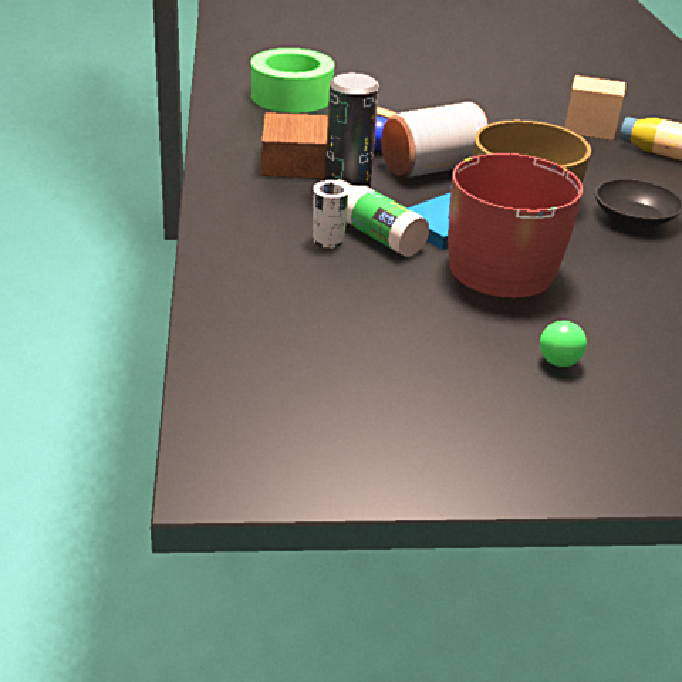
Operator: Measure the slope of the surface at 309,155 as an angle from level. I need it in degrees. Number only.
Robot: 90
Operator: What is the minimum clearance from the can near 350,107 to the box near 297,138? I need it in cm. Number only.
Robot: 1
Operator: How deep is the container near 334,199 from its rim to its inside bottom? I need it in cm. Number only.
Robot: 5
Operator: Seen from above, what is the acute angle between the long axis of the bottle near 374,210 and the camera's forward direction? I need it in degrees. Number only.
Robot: 44
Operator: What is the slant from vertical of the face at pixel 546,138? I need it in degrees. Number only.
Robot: 2
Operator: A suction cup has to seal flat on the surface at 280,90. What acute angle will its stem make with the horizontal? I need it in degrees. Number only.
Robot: 0
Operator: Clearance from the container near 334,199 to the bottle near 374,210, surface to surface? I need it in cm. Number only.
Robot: 1
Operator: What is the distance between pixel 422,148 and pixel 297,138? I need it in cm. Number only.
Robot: 14
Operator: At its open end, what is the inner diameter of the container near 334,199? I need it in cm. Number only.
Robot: 3
